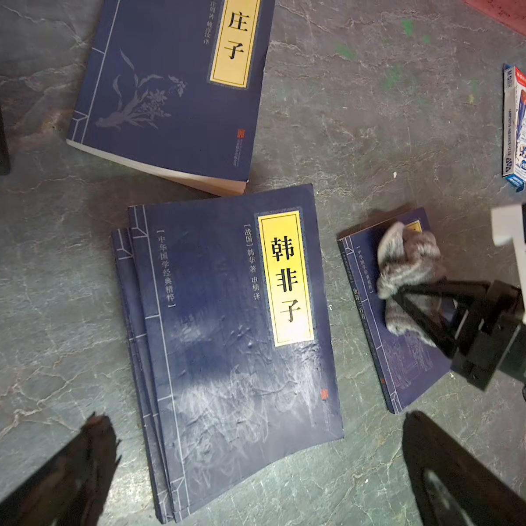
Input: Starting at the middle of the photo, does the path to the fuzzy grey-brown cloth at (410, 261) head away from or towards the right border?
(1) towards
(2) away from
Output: 1
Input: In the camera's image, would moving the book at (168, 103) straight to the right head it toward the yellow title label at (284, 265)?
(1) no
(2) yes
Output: 2
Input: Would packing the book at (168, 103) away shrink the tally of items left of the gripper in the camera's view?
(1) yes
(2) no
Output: 1
